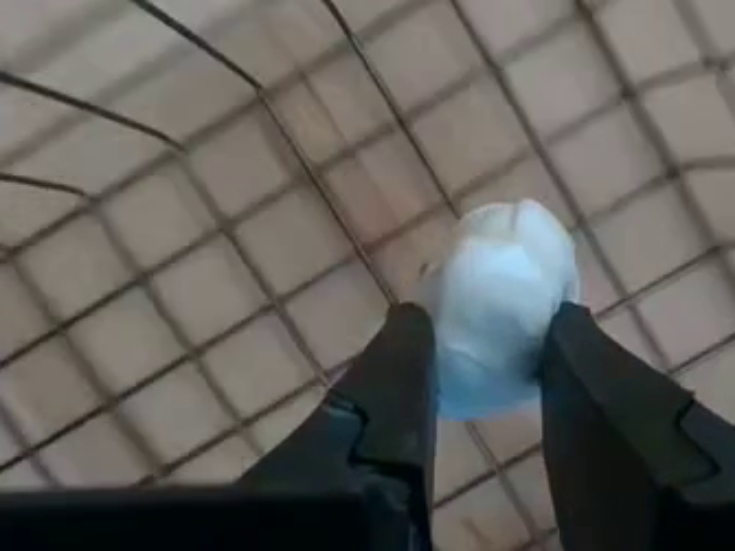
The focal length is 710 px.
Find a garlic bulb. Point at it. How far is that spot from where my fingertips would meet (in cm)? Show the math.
Where the fingertips would meet: at (504, 339), depth ≈ 10.9 cm
Garlic bulb: at (499, 306), depth ≈ 9.4 cm
Ahead = object depth - fingertip depth = 9.4 - 10.9 = -1.5 cm
Right of the fingertips ≈ -0.2 cm
Down from the fingertips ≈ -0.7 cm
Distance = √(ahead² + right² + down²) = √((-1.5)² + (-0.2)² + (-0.7)²) = 1.7 cm
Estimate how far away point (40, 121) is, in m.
0.196
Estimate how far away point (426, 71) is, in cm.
19.1
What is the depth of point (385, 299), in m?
0.200
